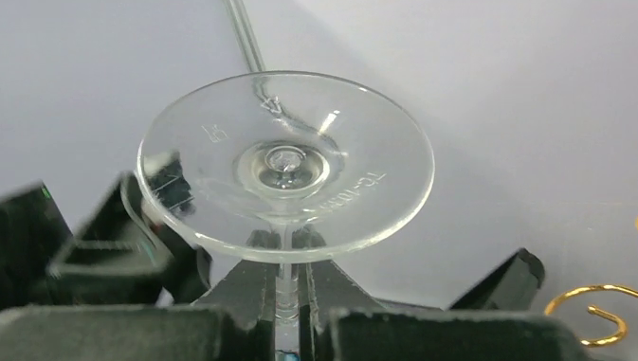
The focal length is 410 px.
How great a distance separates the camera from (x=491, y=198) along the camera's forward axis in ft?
2.25

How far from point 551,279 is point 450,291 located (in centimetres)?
19.7

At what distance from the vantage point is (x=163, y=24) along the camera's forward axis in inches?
32.47

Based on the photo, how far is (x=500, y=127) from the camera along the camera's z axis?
0.63 meters

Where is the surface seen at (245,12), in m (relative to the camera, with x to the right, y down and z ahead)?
(-0.171, -0.385, 0.935)

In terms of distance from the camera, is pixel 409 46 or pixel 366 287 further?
pixel 366 287

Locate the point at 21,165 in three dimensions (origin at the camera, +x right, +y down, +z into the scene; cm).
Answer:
(-50.5, -2.6, 66.0)

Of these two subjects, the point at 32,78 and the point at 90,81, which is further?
the point at 90,81

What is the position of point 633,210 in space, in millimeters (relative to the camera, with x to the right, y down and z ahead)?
(405, 39, 550)

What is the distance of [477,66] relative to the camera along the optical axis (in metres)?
0.62

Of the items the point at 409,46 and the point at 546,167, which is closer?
the point at 546,167

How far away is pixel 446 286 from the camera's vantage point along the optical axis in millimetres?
819

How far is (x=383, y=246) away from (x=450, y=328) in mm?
892

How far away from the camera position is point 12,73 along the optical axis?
656mm

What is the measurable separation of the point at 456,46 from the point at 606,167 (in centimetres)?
26.2

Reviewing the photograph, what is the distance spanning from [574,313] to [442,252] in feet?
0.74

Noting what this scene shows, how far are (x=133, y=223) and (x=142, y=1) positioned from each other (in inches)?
27.04

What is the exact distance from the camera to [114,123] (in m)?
0.76

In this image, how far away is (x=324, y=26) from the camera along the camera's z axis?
2.612 ft

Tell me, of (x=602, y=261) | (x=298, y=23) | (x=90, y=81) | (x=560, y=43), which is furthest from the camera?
(x=298, y=23)

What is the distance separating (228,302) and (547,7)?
601 mm

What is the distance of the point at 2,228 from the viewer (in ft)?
0.99

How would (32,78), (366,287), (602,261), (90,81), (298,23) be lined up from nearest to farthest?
(602,261) < (32,78) < (90,81) < (298,23) < (366,287)
